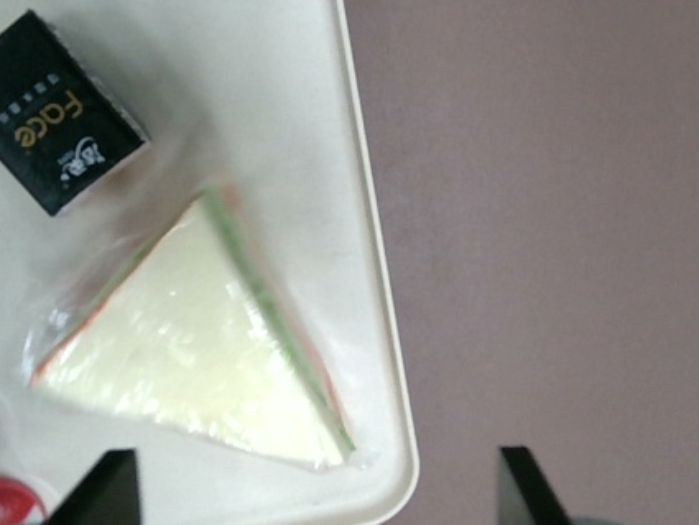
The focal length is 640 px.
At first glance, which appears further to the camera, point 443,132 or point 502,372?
point 502,372

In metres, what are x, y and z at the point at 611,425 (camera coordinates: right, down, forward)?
(0.148, 0.092, 0.357)

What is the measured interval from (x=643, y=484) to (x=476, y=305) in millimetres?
152

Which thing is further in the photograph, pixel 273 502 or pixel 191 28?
pixel 273 502

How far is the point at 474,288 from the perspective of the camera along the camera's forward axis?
1.095ft

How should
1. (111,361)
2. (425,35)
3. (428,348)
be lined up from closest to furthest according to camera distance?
1. (111,361)
2. (425,35)
3. (428,348)

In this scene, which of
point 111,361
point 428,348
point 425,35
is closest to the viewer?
point 111,361

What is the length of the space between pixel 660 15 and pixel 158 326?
0.287 m

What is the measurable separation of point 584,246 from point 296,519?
21.3cm

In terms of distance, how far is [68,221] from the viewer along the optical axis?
1.006ft

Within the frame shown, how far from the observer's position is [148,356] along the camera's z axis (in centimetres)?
27.6

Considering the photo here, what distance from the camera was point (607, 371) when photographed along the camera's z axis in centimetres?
35.0

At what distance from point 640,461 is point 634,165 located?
171mm

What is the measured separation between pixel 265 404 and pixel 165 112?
144 millimetres

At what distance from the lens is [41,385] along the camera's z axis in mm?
277

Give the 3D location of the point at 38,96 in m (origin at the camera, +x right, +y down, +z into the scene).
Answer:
(-0.131, -0.070, 0.266)

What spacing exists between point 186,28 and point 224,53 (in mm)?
20

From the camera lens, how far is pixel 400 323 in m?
0.334

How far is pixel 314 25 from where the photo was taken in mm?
299

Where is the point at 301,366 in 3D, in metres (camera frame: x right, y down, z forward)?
(-0.022, 0.048, 0.296)

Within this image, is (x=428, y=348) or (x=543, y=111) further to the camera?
(x=428, y=348)

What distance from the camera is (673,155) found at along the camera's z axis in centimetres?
32.8

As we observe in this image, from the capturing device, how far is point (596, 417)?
35.5 centimetres
